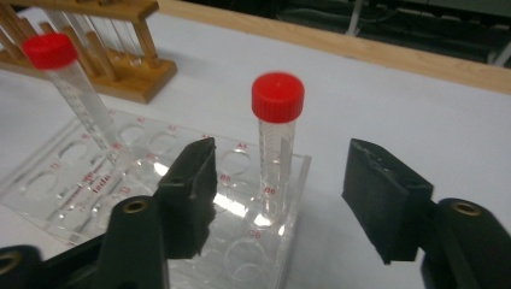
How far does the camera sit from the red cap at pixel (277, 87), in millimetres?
100
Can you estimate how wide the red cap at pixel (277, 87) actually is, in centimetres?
1.9
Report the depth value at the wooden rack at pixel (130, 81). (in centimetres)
29.3
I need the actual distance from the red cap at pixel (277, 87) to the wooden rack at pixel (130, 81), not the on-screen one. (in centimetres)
24.9
